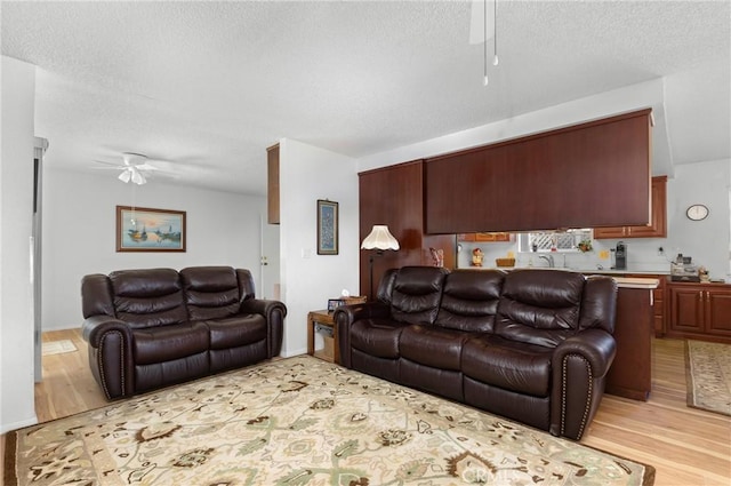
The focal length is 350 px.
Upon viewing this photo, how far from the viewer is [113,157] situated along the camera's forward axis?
497 centimetres

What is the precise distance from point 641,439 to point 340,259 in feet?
11.5

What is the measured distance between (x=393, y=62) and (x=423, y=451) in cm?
258

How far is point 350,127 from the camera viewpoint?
3885 millimetres

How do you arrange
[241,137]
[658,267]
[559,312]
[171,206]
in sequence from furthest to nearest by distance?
[171,206]
[658,267]
[241,137]
[559,312]

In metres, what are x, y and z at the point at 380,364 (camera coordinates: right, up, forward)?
(0.14, -1.12, 3.27)

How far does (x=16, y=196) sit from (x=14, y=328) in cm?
92

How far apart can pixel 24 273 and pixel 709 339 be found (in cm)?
738

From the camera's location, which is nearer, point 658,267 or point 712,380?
point 712,380

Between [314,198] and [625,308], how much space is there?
3.44 metres

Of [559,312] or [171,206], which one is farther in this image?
[171,206]

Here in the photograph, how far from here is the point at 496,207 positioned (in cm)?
385

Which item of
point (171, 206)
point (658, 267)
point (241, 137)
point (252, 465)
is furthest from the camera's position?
point (171, 206)

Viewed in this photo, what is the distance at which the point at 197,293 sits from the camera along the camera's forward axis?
12.9 feet

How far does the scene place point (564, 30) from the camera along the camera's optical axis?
85.9 inches

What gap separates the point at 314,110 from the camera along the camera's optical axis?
340cm

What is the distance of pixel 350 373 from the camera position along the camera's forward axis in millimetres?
3449

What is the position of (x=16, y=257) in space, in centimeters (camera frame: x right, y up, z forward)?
(-243, -10, 245)

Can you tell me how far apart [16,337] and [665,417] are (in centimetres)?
463

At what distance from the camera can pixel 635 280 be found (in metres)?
2.96

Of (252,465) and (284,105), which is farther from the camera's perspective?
(284,105)

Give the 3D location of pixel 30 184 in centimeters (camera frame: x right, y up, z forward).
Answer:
(-242, 42, 254)

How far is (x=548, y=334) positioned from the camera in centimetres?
280
